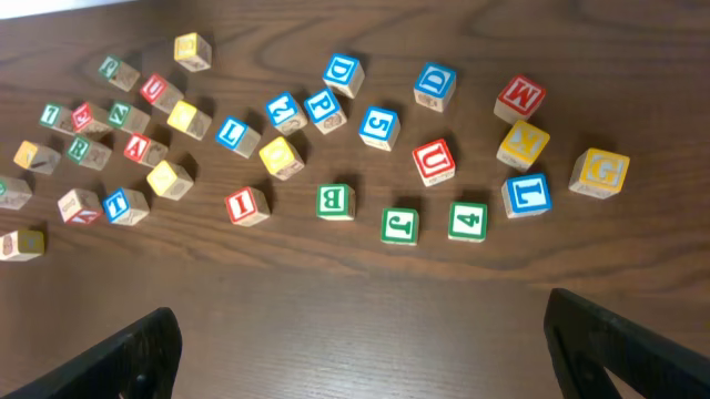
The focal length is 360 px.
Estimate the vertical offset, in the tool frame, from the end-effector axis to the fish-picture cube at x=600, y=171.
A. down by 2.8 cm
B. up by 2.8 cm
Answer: A
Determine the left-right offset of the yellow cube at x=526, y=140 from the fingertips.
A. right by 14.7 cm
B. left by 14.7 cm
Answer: A
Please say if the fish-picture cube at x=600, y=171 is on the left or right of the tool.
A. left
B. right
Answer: B
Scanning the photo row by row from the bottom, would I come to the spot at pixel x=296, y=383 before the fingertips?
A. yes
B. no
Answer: A
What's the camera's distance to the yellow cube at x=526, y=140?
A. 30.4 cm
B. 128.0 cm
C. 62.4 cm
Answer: A
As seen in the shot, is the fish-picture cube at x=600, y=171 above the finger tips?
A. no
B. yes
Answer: B
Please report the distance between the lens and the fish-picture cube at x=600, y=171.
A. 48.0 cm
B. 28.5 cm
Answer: B
